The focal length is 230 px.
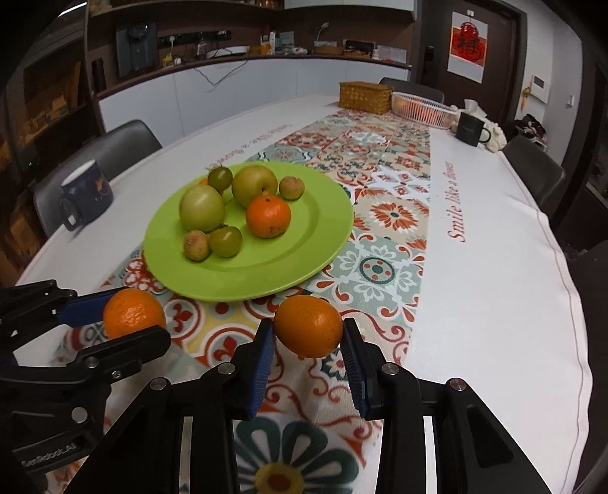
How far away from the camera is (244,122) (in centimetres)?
53.7

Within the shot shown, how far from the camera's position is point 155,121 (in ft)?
2.475

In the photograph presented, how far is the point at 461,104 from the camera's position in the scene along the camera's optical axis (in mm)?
1393

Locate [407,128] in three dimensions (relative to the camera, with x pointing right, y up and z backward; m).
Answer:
(0.280, 0.375, -0.540)

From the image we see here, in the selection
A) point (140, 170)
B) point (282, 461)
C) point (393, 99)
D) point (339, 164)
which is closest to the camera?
point (282, 461)

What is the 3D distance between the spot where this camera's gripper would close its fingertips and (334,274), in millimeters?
76

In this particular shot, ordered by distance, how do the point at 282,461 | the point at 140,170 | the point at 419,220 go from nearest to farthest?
the point at 282,461 < the point at 419,220 < the point at 140,170

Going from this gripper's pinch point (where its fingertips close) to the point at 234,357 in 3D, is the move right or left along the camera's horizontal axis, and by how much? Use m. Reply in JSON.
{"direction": "left", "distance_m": 0.031}

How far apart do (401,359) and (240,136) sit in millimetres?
510

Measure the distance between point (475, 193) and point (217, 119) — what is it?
4.217 ft

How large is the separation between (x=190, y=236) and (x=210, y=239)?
1.8 cm

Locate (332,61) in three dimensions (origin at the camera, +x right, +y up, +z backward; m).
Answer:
(0.194, 1.539, -1.309)

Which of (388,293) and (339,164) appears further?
(339,164)

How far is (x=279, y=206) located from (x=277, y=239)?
0.103 ft

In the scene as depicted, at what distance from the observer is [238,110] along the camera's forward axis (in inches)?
45.61

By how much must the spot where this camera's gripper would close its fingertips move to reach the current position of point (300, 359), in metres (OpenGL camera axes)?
(-0.006, -0.029, -0.020)

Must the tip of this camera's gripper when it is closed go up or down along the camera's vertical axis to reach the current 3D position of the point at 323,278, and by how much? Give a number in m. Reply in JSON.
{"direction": "up", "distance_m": 0.022}

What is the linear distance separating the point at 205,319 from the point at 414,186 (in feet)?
1.040

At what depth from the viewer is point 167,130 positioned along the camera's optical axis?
0.836 meters

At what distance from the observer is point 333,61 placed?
4.288ft

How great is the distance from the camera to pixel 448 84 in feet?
4.335

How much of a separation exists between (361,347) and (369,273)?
0.373 ft

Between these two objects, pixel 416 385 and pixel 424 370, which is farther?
pixel 424 370

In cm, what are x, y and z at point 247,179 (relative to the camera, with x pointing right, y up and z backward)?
(-6.0, 8.3, -22.0)

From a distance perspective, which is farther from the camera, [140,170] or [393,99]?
[393,99]

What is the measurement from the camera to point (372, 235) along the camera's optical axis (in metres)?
0.232

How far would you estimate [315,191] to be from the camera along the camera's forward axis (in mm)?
257
